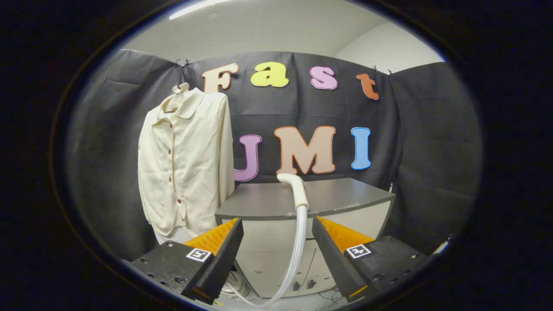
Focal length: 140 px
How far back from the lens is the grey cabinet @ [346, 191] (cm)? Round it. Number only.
43
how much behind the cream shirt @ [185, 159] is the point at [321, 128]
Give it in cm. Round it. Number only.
38
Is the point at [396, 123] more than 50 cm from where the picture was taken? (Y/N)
Y
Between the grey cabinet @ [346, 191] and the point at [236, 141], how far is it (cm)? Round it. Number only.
60
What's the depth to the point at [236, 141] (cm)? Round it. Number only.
72
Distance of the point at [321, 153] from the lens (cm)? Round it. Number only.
73
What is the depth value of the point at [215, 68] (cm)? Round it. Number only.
68
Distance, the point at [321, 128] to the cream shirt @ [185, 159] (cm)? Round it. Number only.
66
